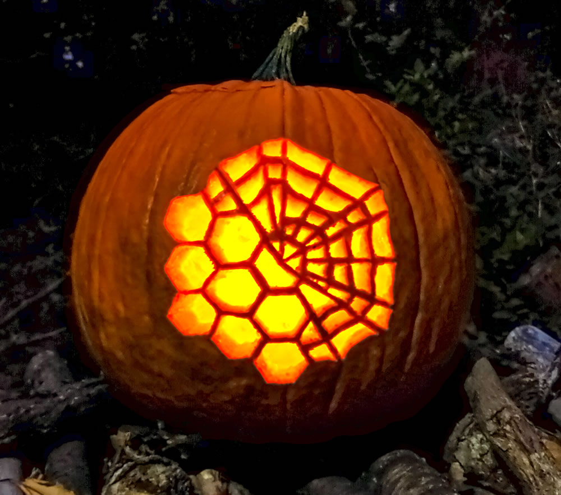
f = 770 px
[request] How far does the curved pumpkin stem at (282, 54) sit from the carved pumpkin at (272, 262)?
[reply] about 21.6 centimetres
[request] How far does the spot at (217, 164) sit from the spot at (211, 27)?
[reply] about 26.6 centimetres
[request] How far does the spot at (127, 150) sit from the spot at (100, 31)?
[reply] about 19.5 centimetres
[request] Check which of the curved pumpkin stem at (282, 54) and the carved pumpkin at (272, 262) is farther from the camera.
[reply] the curved pumpkin stem
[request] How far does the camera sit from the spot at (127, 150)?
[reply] about 64.6 centimetres
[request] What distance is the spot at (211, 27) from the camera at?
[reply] about 80.1 centimetres
